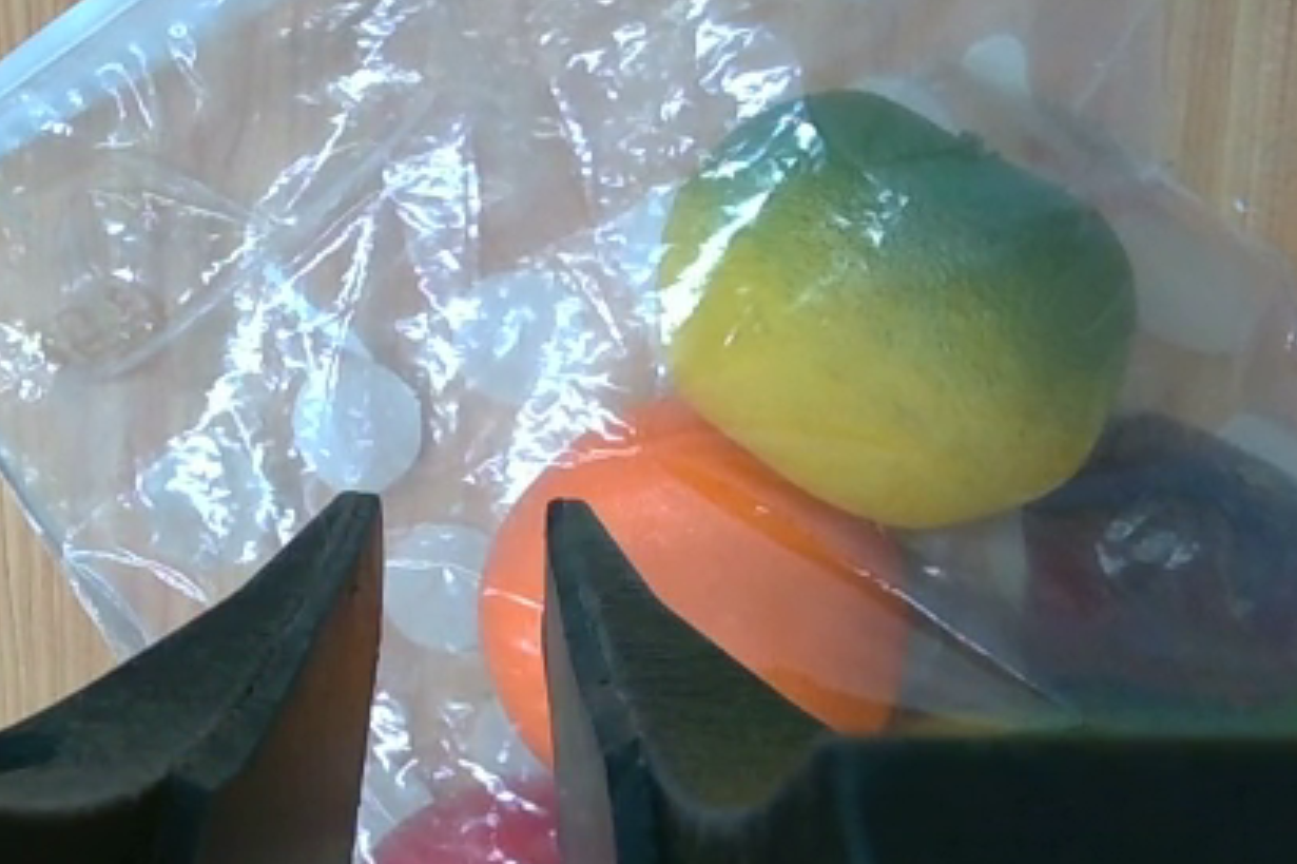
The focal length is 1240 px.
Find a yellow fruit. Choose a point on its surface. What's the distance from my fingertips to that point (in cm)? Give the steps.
Where the fingertips would meet: at (459, 530), depth ≈ 14.9 cm
Yellow fruit: at (896, 311), depth ≈ 16.9 cm
Forward = object depth - fingertip depth = 16.9 - 14.9 = 2.0 cm
Right of the fingertips ≈ 5.9 cm
Down from the fingertips ≈ -2.7 cm
Straight-line distance = sqrt(forward^2 + right^2 + down^2) = sqrt(2.0^2 + 5.9^2 + (-2.7)^2) = 6.8 cm
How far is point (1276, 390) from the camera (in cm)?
22.1
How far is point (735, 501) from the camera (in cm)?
19.9
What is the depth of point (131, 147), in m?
0.29
